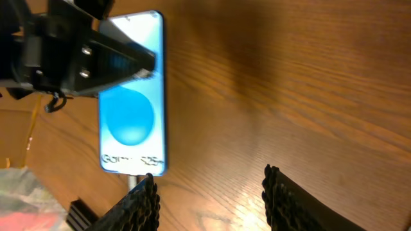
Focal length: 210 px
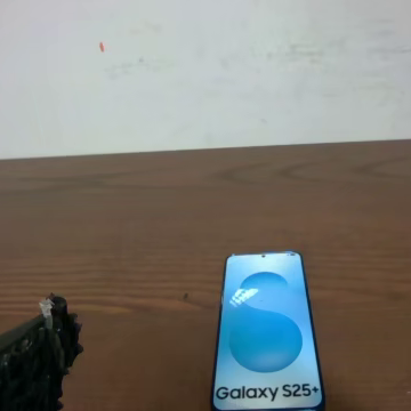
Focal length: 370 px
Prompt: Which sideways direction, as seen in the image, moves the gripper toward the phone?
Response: right

